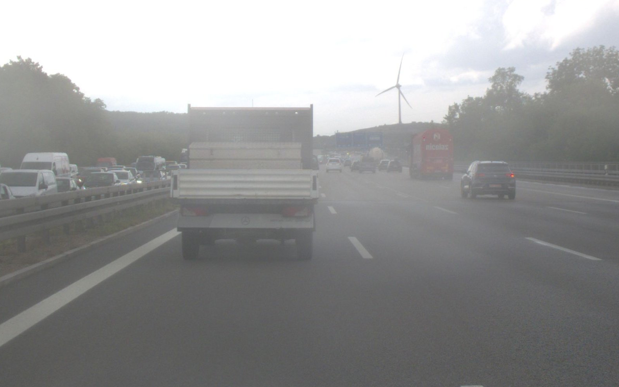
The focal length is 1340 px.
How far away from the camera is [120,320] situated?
12562 mm

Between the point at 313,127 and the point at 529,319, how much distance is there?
7.89 meters

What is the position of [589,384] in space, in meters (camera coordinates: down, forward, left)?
(1.28, 9.11, -1.90)

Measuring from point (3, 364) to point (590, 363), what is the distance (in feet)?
14.3

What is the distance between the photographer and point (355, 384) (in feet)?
30.0

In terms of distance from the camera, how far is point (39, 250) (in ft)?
69.5

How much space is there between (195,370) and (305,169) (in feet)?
32.0

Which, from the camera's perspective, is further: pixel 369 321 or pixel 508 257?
pixel 508 257

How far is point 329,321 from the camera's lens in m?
12.6

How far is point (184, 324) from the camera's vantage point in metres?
12.2

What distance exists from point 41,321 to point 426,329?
11.6 ft

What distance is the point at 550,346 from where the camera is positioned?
11.0 meters

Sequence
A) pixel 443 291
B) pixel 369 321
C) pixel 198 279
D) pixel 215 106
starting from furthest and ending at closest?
pixel 215 106, pixel 198 279, pixel 443 291, pixel 369 321

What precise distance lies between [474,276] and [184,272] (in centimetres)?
382

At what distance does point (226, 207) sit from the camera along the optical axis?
1737 cm

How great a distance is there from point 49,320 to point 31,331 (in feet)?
2.62

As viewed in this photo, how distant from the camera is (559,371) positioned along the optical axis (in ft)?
31.9

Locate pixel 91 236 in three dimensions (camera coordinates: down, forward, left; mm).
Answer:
(770, 24280, 3964)

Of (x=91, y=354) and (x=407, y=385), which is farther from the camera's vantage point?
(x=91, y=354)

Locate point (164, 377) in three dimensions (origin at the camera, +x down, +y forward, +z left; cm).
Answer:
(126, 924, 100)

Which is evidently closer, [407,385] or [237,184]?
[407,385]

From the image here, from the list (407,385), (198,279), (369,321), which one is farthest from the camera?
(198,279)

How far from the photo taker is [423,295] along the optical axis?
15.0 meters
